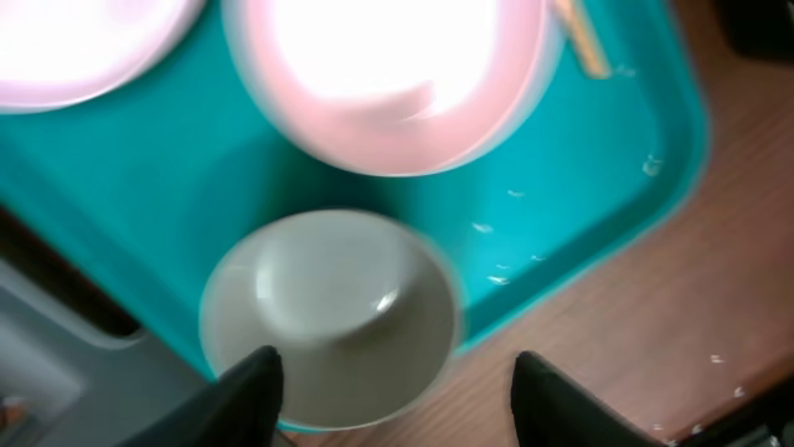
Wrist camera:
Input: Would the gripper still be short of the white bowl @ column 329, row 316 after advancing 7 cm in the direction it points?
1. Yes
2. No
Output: 1
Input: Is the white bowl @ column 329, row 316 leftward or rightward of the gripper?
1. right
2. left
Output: 2
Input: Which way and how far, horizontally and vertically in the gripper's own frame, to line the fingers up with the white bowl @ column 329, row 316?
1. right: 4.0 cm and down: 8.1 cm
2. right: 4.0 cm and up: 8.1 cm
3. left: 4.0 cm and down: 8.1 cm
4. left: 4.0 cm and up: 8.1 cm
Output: 3
